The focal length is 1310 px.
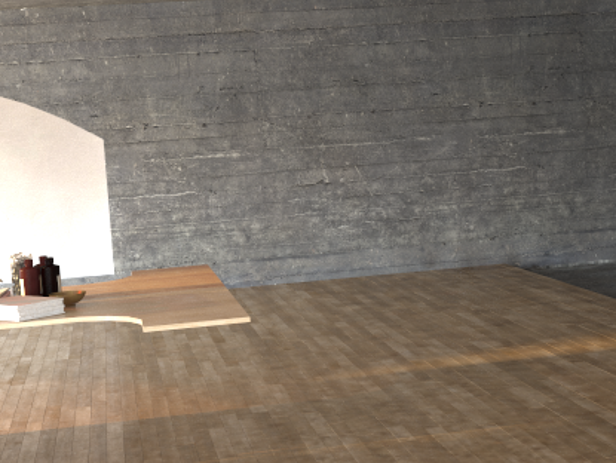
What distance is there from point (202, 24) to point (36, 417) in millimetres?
5337

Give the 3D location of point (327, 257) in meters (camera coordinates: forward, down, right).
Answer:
(11.66, 0.23, 0.18)

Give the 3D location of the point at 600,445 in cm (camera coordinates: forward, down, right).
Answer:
(537, 88, 121)

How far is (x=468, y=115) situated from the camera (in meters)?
11.8

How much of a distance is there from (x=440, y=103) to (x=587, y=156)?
58.4 inches

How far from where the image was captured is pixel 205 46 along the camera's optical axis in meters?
11.4

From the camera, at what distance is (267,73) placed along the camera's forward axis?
1146cm

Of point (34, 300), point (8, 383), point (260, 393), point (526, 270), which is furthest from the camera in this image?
point (526, 270)

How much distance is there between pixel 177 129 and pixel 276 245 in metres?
1.33

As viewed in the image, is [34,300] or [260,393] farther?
[260,393]

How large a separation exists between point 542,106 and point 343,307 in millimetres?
3240

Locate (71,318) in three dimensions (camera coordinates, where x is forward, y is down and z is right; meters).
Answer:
(4.99, 0.33, -0.89)

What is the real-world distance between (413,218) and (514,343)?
13.1 feet

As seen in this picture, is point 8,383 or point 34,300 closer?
point 34,300

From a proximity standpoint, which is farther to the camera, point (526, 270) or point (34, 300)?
point (526, 270)

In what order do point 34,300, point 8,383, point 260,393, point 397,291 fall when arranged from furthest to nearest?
point 397,291 → point 8,383 → point 260,393 → point 34,300

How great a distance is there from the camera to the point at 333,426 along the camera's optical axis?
239 inches

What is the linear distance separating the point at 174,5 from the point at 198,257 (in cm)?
219

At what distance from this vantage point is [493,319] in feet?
28.8

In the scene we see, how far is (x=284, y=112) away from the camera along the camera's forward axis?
11.5m

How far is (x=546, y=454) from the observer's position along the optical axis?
209 inches

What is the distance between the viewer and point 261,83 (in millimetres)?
11459

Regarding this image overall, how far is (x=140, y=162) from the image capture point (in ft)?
37.2
